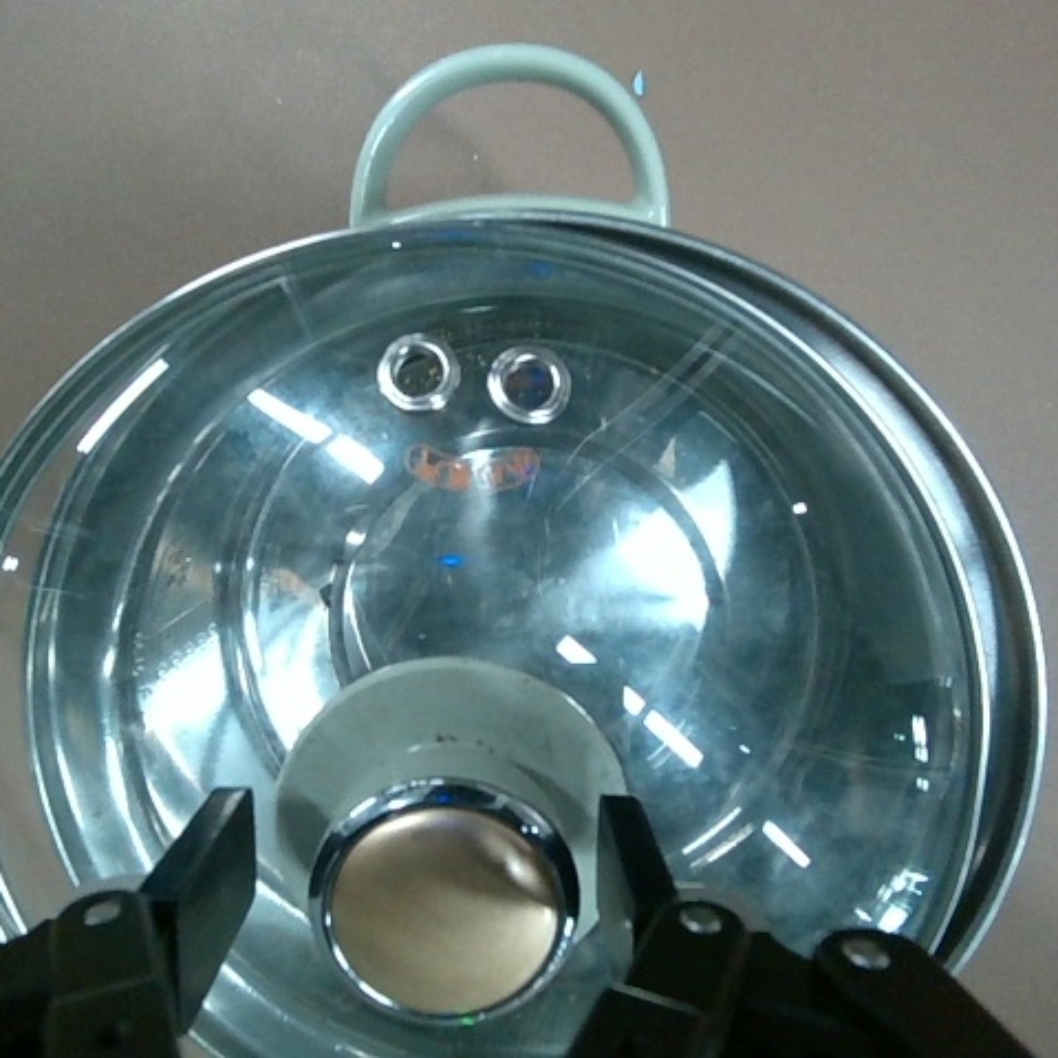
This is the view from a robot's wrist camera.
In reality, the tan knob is 1.5 inches wide.
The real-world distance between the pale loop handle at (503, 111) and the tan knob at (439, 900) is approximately 10.4 inches.
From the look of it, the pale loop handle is 11.8 inches from the camera.
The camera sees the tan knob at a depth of 5.4 inches.
